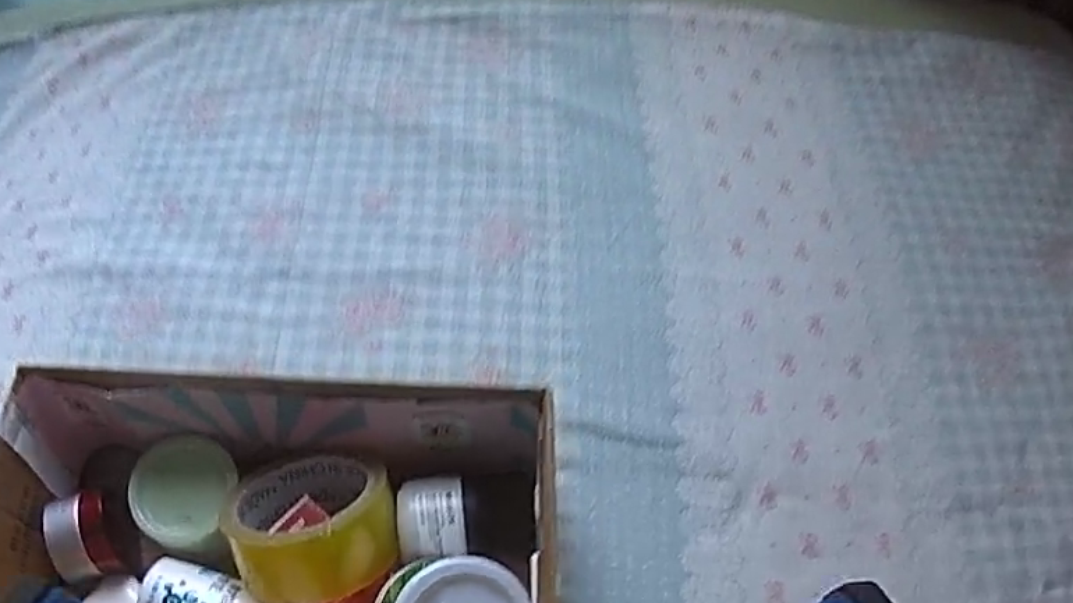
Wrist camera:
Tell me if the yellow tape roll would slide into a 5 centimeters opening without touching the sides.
No
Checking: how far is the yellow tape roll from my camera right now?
Estimated at 40.9 centimeters.
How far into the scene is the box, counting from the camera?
Roughly 48.2 centimeters from the viewpoint.
